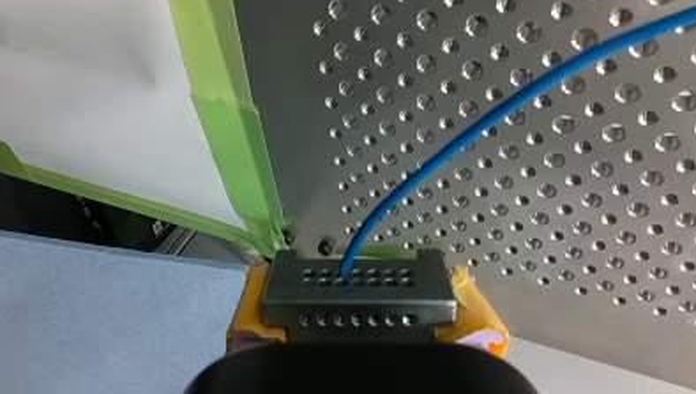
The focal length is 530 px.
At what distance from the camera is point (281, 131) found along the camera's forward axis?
0.31 metres

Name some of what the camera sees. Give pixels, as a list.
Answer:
- cable (502, 108)

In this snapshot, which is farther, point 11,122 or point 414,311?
point 11,122

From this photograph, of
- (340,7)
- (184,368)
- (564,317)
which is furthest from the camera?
(184,368)

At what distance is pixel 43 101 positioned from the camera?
1.300 ft

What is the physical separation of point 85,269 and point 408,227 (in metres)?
0.30

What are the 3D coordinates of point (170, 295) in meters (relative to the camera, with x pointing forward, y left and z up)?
(0.453, 0.152, -0.085)

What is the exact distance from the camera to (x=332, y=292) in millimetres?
118

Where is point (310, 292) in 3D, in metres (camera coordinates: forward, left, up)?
(0.118, 0.008, -0.021)

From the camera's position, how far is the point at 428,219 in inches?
12.29

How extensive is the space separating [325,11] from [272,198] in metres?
0.15

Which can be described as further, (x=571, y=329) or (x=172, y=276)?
(x=172, y=276)

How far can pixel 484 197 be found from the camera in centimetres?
27.9

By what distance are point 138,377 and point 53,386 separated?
14.2 cm

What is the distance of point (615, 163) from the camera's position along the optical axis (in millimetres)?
234

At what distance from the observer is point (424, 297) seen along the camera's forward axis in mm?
115

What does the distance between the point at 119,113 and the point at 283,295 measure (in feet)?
0.97

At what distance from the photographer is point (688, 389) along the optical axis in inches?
12.89
